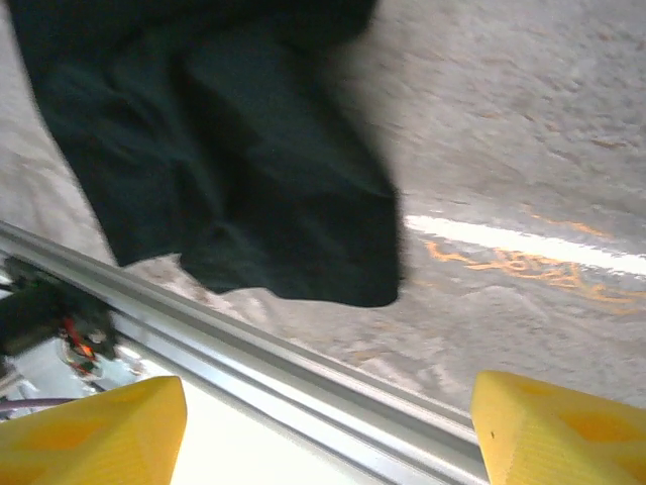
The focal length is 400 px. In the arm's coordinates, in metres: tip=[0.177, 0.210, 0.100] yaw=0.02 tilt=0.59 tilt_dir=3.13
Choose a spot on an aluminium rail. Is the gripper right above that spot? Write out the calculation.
Aluminium rail: pixel (409, 440)
Spot straight below the gripper: (446, 256)
Gap right in the picture ≈ -0.009 m
Gap up in the picture ≈ -0.115 m
Picture right, in the arm's axes = (cos(yaw), sin(yaw)) = (cos(0.02), sin(0.02)) = (1.000, 0.020)
Picture up, in the arm's axes = (-sin(yaw), cos(yaw)) = (-0.020, 1.000)
Move = gap right × picture right + gap up × picture up = -0.009 × (1.000, 0.020) + (-0.115) × (-0.020, 1.000) = (-0.007, -0.115) m
Goal = tip + move = (0.177, 0.210) + (-0.007, -0.115) = (0.170, 0.095) m
Distance to move = √((-0.007)² + (-0.115)²) = 0.115 m
Lined up (within 0.02 m)? 0.115 ≥ 0.02, so no
